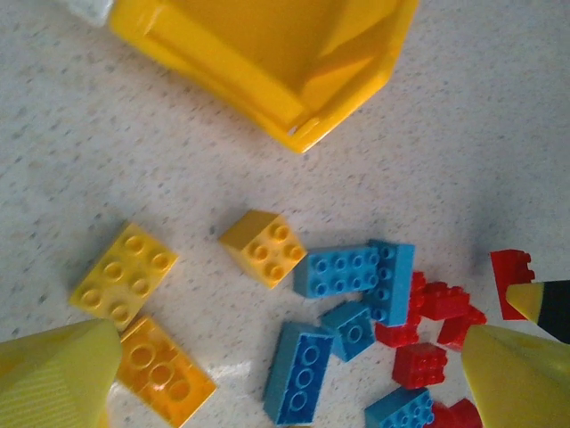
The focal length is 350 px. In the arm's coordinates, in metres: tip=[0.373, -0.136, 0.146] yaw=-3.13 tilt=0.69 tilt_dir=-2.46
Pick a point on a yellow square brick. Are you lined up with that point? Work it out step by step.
Yellow square brick: pixel (262, 242)
Going straight down, the gripper lands at: (178, 264)
Error right in the image ~ 0.042 m
Error up in the image ~ 0.011 m
Image right, in the arm's axes = (cos(yaw), sin(yaw)) = (cos(-3.13), sin(-3.13)) = (-1.000, -0.012)
Image up, in the arm's axes = (-sin(yaw), cos(yaw)) = (0.012, -1.000)
Move = error right * image right + error up * image up = 0.042 * (-1.000, -0.012) + 0.011 * (0.012, -1.000) = (-0.042, -0.012) m
New position = tip + move = (0.373, -0.136) + (-0.042, -0.012) = (0.331, -0.148) m
Distance to move = sqrt((-0.042)**2 + (-0.012)**2) = 0.044 m
Lined up (within 0.02 m)? 0.044 >= 0.02, so no
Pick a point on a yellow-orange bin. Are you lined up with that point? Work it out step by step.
Yellow-orange bin: pixel (296, 64)
Going straight down, the gripper lands at: (178, 264)
Error right in the image ~ 0.084 m
Error up in the image ~ 0.125 m
Image right, in the arm's axes = (cos(yaw), sin(yaw)) = (cos(-3.13), sin(-3.13)) = (-1.000, -0.012)
Image up, in the arm's axes = (-sin(yaw), cos(yaw)) = (0.012, -1.000)
Move = error right * image right + error up * image up = 0.084 * (-1.000, -0.012) + 0.125 * (0.012, -1.000) = (-0.083, -0.126) m
New position = tip + move = (0.373, -0.136) + (-0.083, -0.126) = (0.290, -0.262) m
Distance to move = sqrt((-0.083)**2 + (-0.126)**2) = 0.151 m
Lined up (within 0.02 m)? 0.151 >= 0.02, so no
